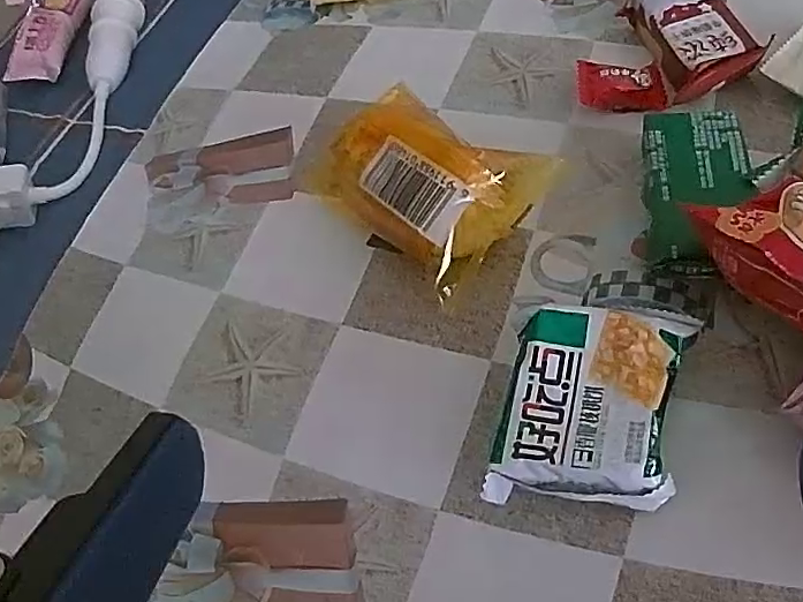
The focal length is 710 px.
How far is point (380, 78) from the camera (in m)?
0.37
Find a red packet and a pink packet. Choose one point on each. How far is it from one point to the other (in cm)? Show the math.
Red packet: pixel (605, 88), depth ~ 31.9 cm
Pink packet: pixel (48, 25), depth ~ 44.1 cm
Difference in the image plane ~ 39.5 cm
Depth difference = 44.1 - 31.9 = 12.2 cm
Total distance = sqrt(difference in the image plane**2 + depth difference**2) = sqrt(39.5**2 + 12.2**2) = 41.3 cm
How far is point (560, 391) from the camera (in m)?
0.23
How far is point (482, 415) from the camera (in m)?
0.26
